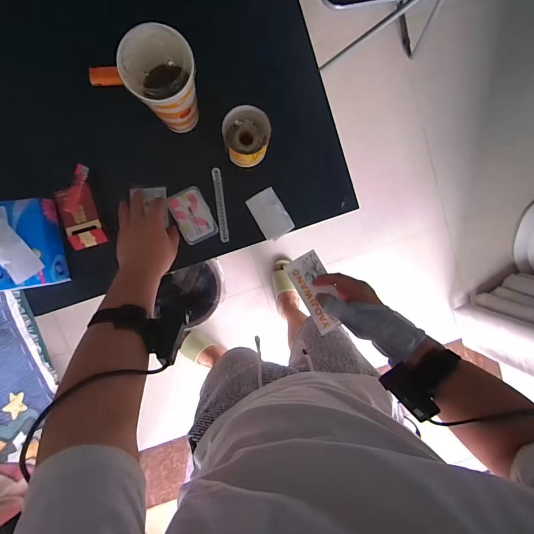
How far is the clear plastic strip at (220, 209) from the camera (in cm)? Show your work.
Endpoints: (215, 167), (225, 243)
Actual size: about 13.3 cm
Size in the image = sqrt((225 - 215)^2 + (243 - 167)^2) = 77 px
Focal length: about 330 px
Depth = focal length * actual size / size in the image = 330 * 13.3 / 77 = 57.0 cm
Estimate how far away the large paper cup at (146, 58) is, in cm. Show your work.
Endpoints: (171, 26), (171, 130)
Actual size: about 14.3 cm
Size in the image = 130 - 26 = 104 px
Depth = focal length * actual size / size in the image = 330 * 14.3 / 104 = 45.4 cm
